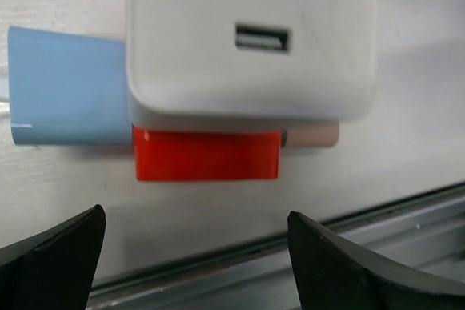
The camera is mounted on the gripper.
### In 3D, how far are the fingertips from the blue plug? Tell me briefly.
Estimated at 3.1 inches.

